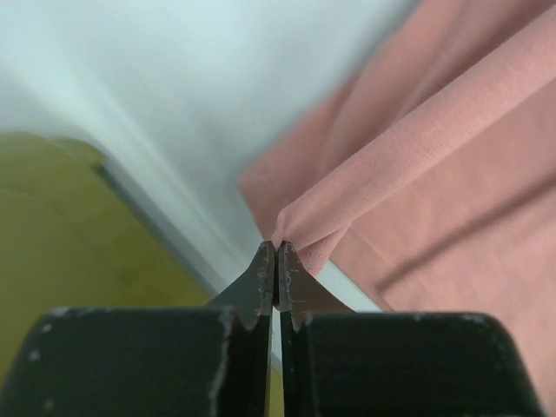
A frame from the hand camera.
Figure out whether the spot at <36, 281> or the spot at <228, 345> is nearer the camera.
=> spot at <228, 345>
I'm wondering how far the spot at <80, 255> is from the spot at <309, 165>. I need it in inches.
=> 4.9
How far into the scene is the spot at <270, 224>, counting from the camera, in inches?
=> 8.0
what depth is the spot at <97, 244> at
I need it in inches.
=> 6.7
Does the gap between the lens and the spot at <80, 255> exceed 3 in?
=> yes
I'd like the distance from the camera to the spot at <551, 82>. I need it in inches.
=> 5.7
